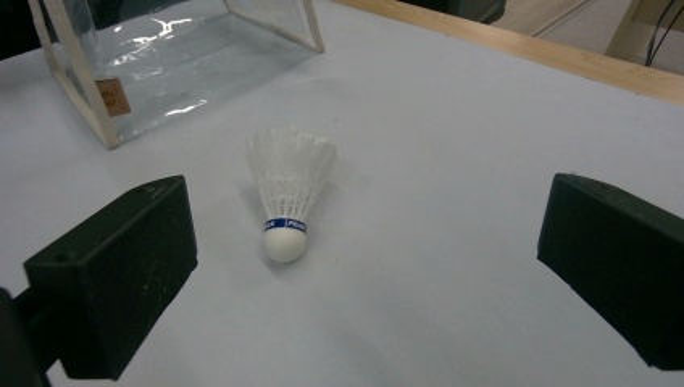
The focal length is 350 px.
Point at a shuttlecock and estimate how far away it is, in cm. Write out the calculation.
Pixel: (286, 194)
Opposite edges: (263, 234), (298, 129)
Size in the image = sqrt((298 - 263)^2 + (234 - 129)^2) = 111 px
True size: about 6.9 cm
Depth = focal length * true size / size in the image = 350 * 6.9 / 111 = 21.8 cm
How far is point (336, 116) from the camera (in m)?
0.32
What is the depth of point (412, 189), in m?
0.26
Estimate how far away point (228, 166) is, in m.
0.29
